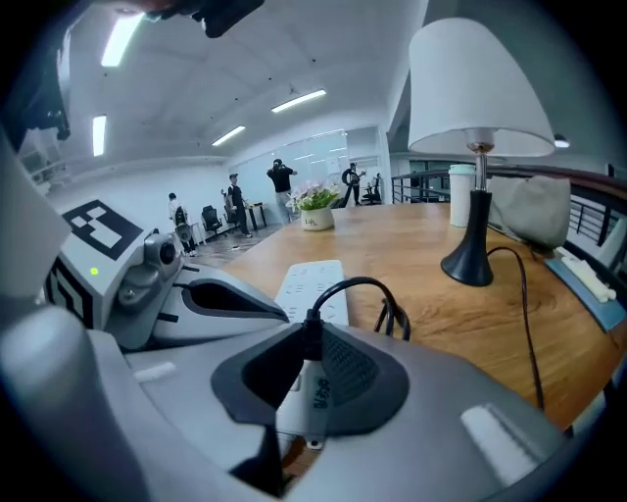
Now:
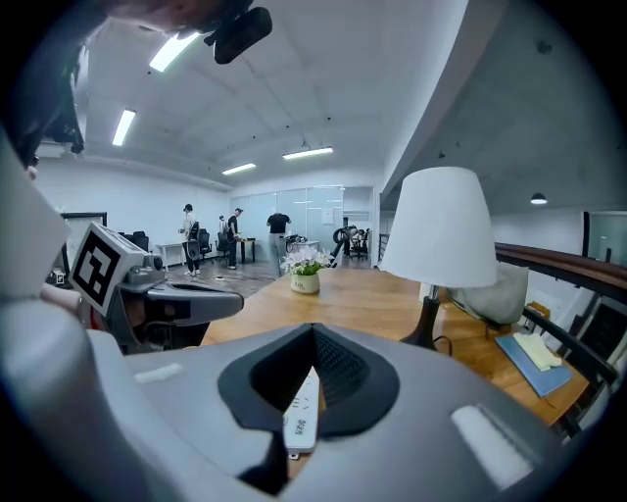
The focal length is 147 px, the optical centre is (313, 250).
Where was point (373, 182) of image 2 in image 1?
[377, 121]
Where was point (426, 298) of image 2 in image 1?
[473, 193]
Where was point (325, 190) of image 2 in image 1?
[326, 138]
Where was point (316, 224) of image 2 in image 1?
[323, 176]
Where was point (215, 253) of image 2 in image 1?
[226, 226]
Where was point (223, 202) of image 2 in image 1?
[222, 174]
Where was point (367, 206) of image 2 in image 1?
[375, 149]
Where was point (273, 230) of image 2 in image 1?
[278, 188]
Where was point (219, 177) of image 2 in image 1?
[211, 150]
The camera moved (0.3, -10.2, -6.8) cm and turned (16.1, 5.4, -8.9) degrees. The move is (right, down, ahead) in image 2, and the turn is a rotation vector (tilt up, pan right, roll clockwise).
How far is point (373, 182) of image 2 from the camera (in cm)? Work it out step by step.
Same point in image 1: (377, 121)
Lens distortion: too large to triangulate
Depth: about 364.4 cm
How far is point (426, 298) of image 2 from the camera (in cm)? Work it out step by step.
Same point in image 1: (473, 193)
Lens distortion: too large to triangulate
Depth: about 24.8 cm
